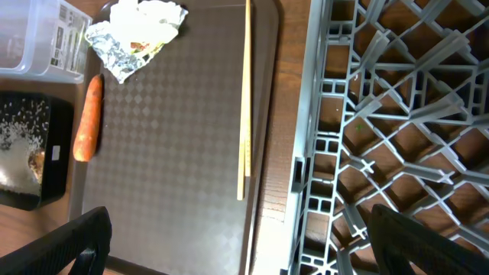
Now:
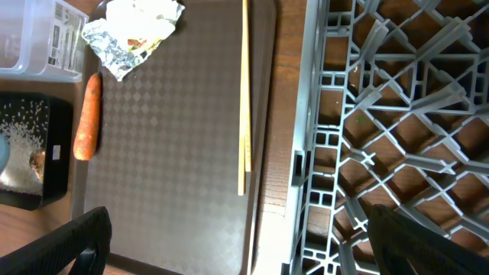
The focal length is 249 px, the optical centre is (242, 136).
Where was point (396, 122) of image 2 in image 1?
[395, 131]
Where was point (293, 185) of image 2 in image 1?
[292, 191]
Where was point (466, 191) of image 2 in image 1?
[463, 200]
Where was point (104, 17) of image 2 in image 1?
[108, 19]
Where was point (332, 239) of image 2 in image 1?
[330, 246]
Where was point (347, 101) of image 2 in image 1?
[347, 109]
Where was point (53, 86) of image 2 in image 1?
[54, 87]
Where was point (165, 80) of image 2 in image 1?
[166, 84]
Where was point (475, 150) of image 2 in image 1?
[473, 160]
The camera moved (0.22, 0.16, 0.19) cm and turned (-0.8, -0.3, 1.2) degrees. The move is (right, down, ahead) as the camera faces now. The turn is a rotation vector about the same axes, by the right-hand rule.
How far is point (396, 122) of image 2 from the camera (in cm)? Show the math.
Match in image 1: (395, 131)
Lens distortion: small
Without the rotation = (395, 131) rotated by (0.8, 0.3, -1.2) degrees = (397, 124)
Disparity in y = 124 - 122 = 2 px, too small to triangulate
Estimated depth: about 25.2 cm
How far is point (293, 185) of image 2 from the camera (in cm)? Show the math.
Match in image 1: (292, 191)
Lens distortion: small
Without the rotation = (292, 191) rotated by (0.8, 0.3, -1.2) degrees = (294, 186)
Disparity in x = 294 - 293 = 1 px, too small to triangulate
Estimated depth: about 20.4 cm
